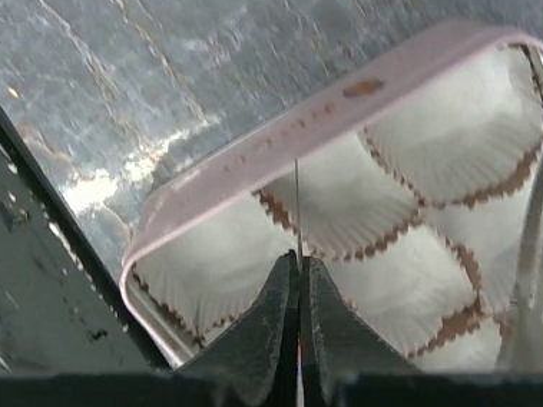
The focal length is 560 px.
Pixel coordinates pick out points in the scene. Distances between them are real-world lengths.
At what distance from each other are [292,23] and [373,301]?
13.5 cm

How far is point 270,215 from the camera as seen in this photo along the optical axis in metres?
0.229

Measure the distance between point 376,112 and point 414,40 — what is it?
0.056m

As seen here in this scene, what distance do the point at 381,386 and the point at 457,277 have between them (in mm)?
240

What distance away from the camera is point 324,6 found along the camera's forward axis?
229mm

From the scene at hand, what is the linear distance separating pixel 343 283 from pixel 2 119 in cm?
16.2

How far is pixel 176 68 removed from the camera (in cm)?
23.6

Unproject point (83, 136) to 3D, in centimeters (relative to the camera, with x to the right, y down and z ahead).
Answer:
(-8.1, -2.9, 24.6)

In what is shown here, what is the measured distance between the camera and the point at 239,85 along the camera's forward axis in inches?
9.48

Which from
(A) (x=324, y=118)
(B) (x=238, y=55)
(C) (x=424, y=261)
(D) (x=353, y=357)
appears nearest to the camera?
(D) (x=353, y=357)

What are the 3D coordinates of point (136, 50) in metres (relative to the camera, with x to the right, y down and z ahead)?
(-0.055, -0.063, 0.232)

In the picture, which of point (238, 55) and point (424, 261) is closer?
point (238, 55)

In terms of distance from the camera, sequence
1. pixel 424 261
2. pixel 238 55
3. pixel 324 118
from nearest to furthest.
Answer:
pixel 324 118 < pixel 238 55 < pixel 424 261

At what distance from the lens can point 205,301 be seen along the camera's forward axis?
0.264 metres

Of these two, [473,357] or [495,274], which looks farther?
[473,357]

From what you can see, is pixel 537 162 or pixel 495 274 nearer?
pixel 537 162

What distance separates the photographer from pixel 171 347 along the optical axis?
0.749 ft

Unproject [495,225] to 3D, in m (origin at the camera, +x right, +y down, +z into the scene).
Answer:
(0.101, 0.010, 0.247)

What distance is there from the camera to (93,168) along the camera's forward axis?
0.252 m

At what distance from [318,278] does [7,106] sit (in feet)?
0.576

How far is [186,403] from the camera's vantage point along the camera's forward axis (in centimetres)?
3.3

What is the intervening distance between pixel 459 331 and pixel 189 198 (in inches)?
5.70

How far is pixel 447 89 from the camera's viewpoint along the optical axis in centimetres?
23.8
